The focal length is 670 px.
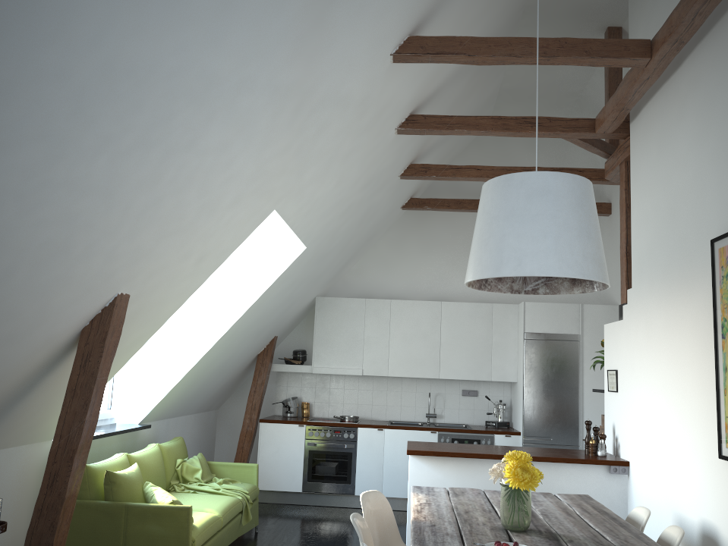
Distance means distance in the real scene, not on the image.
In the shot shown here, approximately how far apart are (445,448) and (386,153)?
2.55 meters

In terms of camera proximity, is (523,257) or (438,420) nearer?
(523,257)

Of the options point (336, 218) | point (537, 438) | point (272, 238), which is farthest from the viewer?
point (537, 438)

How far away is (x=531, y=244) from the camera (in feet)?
9.94

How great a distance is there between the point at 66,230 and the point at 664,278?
365 centimetres

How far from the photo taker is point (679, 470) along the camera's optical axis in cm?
411

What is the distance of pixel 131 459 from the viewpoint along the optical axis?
5041 millimetres

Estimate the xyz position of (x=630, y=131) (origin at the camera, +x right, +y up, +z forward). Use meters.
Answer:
(2.12, 1.12, 5.32)

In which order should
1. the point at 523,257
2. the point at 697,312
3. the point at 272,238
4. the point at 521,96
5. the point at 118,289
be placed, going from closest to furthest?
1. the point at 523,257
2. the point at 118,289
3. the point at 697,312
4. the point at 272,238
5. the point at 521,96

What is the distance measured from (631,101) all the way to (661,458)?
2478mm

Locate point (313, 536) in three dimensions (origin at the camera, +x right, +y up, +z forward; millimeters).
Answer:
(-454, -2392, 6111)

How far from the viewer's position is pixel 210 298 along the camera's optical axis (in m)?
6.09

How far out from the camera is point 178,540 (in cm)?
424

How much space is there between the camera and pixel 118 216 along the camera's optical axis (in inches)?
122

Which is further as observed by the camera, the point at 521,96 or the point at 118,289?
the point at 521,96

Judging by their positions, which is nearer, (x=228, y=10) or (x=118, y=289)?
(x=228, y=10)

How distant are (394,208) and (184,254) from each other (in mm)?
4230

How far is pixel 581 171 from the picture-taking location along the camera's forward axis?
6.73 m

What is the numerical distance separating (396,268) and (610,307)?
2597 mm

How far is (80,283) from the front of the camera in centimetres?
327

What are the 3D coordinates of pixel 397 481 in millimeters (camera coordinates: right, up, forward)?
(368, -2301, 7404)

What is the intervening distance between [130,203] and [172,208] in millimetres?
376

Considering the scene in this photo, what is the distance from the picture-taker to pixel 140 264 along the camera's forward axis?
12.0ft
